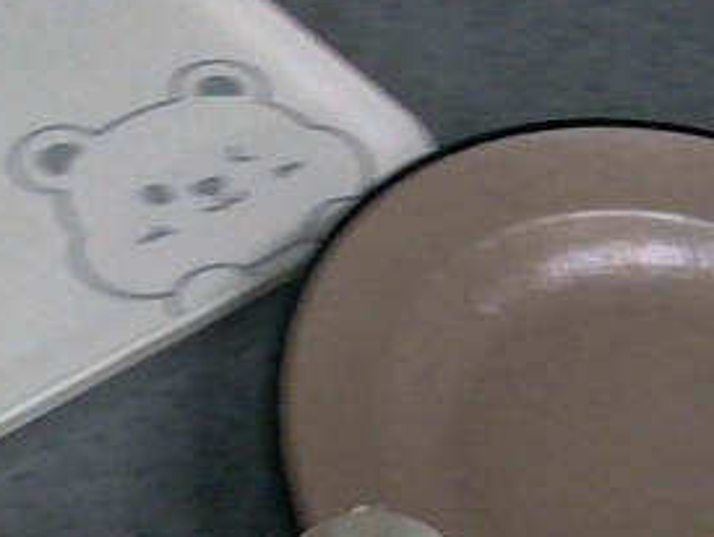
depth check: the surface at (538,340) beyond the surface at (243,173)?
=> No.
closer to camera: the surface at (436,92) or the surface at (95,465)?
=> The surface at (95,465).
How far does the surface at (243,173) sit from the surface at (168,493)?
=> 133 mm.
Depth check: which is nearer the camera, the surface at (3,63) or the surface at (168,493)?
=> The surface at (168,493).
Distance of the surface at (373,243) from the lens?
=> 287 mm.
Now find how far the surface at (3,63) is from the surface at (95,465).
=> 193 mm.
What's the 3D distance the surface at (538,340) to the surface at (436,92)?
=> 148 mm.
